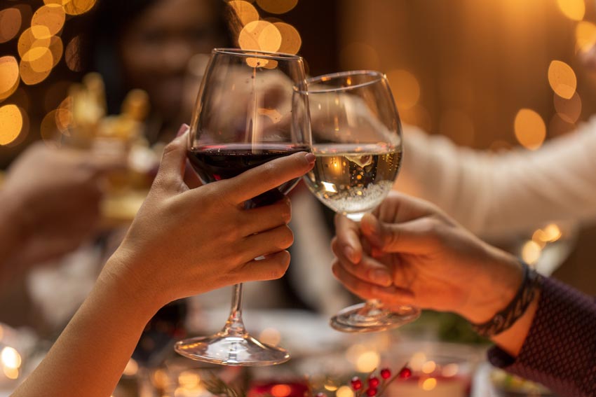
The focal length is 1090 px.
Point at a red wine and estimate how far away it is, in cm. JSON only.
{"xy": [240, 163], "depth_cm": 69.9}
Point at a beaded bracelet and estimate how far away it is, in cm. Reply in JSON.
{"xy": [512, 306], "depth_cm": 89.6}
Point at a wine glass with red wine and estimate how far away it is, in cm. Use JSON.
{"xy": [240, 144], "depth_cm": 70.3}
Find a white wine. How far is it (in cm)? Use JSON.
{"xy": [353, 176], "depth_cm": 76.3}
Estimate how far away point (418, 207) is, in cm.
88.1
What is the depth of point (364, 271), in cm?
85.1
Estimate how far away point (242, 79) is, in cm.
70.9
